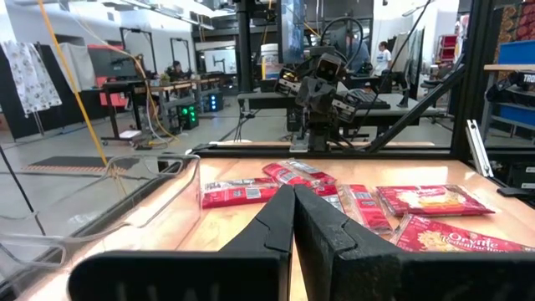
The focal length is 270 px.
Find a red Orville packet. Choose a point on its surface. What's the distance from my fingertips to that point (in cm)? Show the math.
Where the fingertips would meet: at (294, 200), depth ~ 11.0 cm
Red Orville packet: at (437, 200), depth ~ 47.3 cm
Ahead = object depth - fingertip depth = 47.3 - 11.0 = 36.3 cm
Right of the fingertips ~ 28.6 cm
Down from the fingertips ~ 6.4 cm
Distance = sqrt(ahead**2 + right**2 + down**2) = sqrt(36.3**2 + 28.6**2 + 6.4**2) = 46.7 cm
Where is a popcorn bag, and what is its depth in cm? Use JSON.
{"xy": [249, 191], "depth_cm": 54.5}
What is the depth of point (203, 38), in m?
5.039
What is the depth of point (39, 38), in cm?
487.3
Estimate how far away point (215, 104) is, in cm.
531.0
